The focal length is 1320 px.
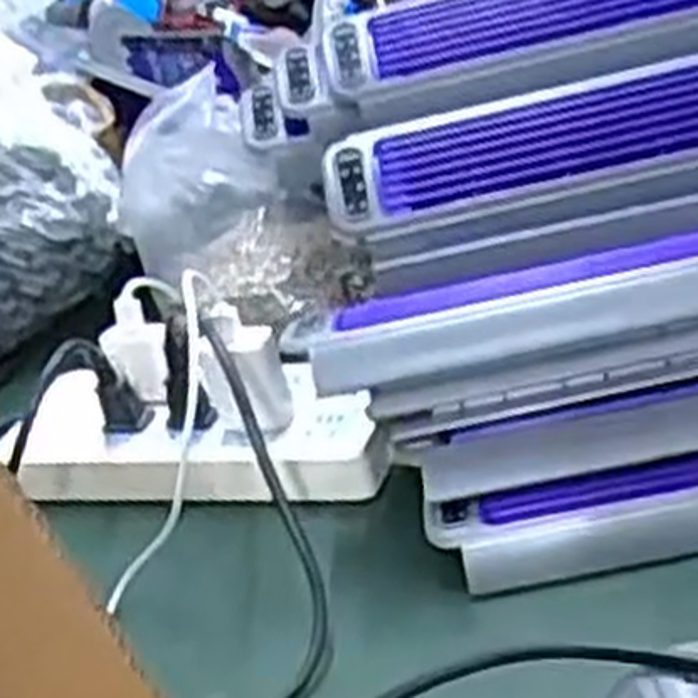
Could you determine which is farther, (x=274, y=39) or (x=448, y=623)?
(x=274, y=39)

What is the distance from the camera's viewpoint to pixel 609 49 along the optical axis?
0.741 m

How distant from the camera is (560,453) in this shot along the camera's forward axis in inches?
25.25

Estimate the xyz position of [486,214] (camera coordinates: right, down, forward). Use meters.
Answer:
(0.072, -0.070, 0.690)

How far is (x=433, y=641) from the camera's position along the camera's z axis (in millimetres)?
602

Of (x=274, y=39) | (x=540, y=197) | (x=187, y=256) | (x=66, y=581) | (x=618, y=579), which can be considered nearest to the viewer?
(x=66, y=581)

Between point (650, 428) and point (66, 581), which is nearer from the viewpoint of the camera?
point (66, 581)

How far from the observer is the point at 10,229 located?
2.982 feet

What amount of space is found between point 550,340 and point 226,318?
0.615 ft

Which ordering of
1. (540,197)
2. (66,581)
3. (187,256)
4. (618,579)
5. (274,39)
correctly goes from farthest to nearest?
(274,39) > (187,256) > (540,197) > (618,579) > (66,581)

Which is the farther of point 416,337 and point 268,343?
point 268,343

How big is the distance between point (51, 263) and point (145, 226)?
0.225 feet

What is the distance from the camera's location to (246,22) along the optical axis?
4.924 feet

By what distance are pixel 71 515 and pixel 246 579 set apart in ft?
0.404

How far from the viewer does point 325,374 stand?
63.1 centimetres

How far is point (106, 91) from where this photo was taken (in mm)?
1269

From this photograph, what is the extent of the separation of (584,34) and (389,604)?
1.137 ft

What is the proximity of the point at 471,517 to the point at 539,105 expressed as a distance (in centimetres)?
23.4

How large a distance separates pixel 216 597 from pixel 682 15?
0.415 metres

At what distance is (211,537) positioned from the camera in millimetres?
745

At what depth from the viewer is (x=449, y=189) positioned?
2.308 feet

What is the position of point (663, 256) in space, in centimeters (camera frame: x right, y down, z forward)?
(14.9, -4.4, 62.2)

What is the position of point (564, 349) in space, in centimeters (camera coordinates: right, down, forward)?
(10.1, 0.0, 61.9)
